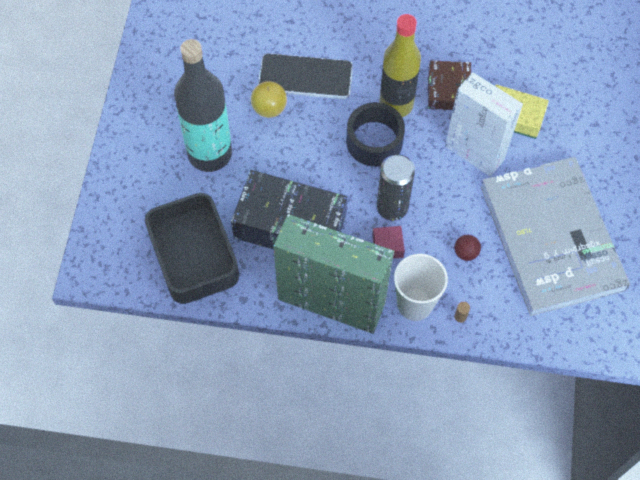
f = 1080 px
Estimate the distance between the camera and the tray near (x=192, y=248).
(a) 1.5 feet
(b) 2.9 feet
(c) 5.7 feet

c

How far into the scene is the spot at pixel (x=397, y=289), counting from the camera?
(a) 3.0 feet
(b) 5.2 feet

b

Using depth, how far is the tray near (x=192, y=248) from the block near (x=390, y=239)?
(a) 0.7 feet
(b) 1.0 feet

b

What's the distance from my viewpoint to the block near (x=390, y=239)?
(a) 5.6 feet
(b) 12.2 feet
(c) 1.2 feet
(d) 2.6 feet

a

